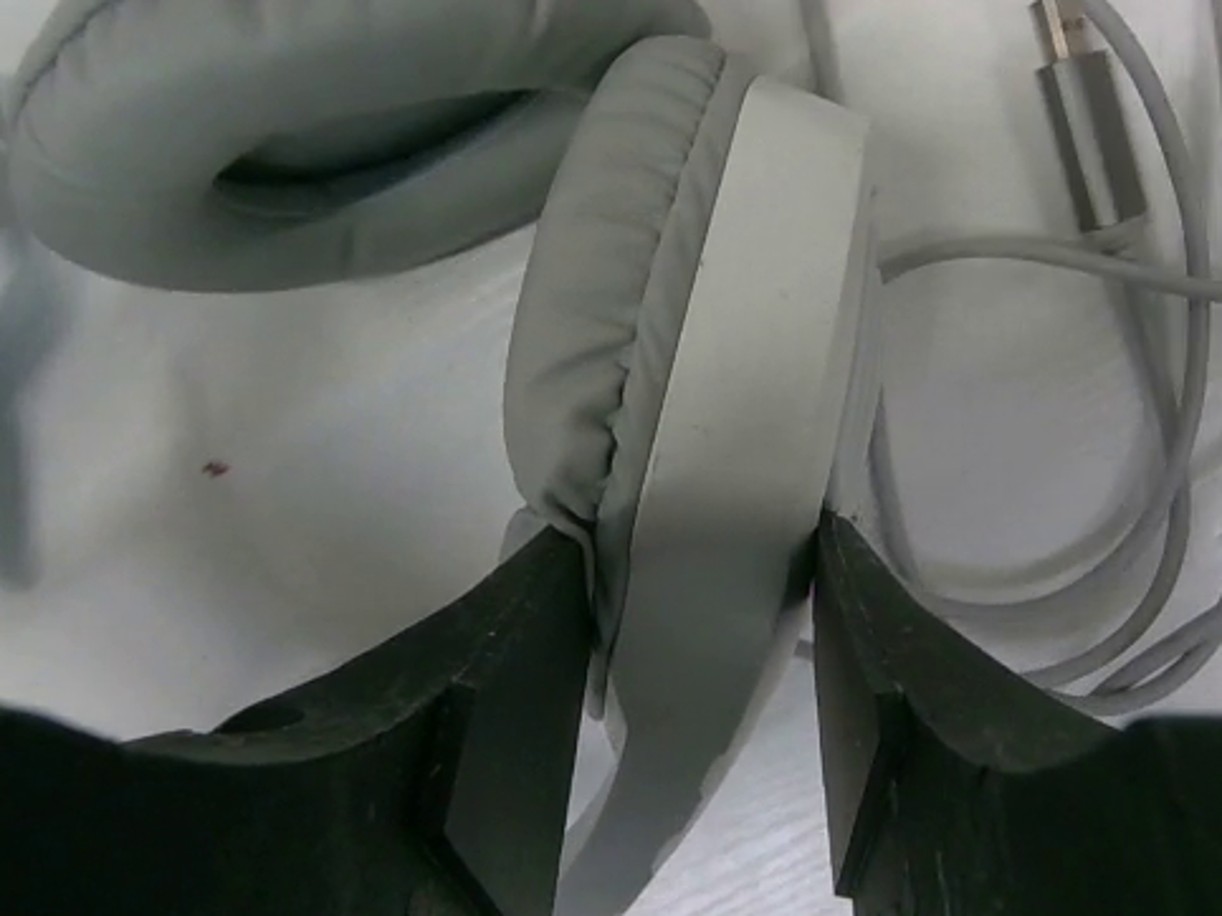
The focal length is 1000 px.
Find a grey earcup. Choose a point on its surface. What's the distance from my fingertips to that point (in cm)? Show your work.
Where the fingertips would meet: pixel (701, 543), depth: about 14.9 cm
Grey earcup: pixel (304, 94), depth: about 13.8 cm
Forward = object depth - fingertip depth = 13.8 - 14.9 = -1.1 cm
Right of the fingertips: about -5.5 cm
Down from the fingertips: about -6.4 cm
Straight-line distance = sqrt(forward^2 + right^2 + down^2) = sqrt((-1.1)^2 + (-5.5)^2 + (-6.4)^2) = 8.5 cm
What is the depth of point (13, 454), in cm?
24.5
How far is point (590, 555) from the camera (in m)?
0.134
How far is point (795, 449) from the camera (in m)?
0.133
